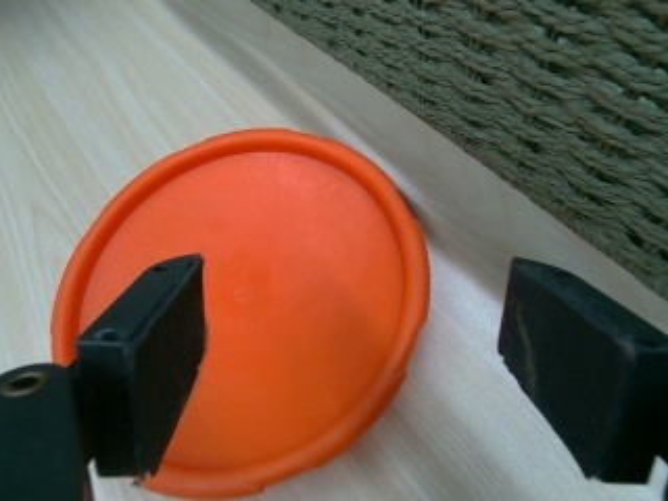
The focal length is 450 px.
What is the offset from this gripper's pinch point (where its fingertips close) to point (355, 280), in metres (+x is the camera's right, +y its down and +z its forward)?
(0.006, 0.003, 0.066)

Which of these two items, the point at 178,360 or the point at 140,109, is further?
the point at 140,109

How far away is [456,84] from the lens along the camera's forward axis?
0.183 m

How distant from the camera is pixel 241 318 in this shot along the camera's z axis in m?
0.182

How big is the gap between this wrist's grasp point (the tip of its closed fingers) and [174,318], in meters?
0.045

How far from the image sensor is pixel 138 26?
299mm

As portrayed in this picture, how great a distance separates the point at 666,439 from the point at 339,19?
0.215 m

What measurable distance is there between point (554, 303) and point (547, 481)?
0.092m

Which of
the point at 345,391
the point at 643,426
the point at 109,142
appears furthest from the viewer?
the point at 109,142

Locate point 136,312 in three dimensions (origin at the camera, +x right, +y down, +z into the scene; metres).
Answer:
(-0.033, 0.010, 0.074)

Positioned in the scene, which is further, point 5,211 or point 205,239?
point 5,211

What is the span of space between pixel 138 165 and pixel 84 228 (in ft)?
0.143

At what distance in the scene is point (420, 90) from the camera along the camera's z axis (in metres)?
0.205

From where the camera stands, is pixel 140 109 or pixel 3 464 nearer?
pixel 3 464

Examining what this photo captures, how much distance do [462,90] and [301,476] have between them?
0.521ft

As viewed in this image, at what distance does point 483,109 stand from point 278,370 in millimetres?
128

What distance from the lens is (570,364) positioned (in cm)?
8.0

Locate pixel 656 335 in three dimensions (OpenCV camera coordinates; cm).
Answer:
(4.8, 1.3, 7.0)

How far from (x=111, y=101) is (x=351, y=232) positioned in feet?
0.605

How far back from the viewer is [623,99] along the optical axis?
0.132 m

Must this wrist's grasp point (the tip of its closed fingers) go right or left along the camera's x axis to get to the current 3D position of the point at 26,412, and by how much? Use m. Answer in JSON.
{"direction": "left", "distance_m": 0.042}

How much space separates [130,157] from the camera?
0.242 metres

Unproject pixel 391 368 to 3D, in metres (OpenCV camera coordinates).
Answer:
(0.019, 0.039, 0.152)

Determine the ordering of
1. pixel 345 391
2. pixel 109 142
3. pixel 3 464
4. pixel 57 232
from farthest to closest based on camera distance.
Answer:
pixel 109 142 → pixel 57 232 → pixel 345 391 → pixel 3 464

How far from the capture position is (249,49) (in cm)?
26.9

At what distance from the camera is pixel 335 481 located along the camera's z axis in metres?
0.154

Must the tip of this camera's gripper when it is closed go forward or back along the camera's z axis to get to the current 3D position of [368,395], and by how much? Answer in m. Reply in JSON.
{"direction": "forward", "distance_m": 0.036}
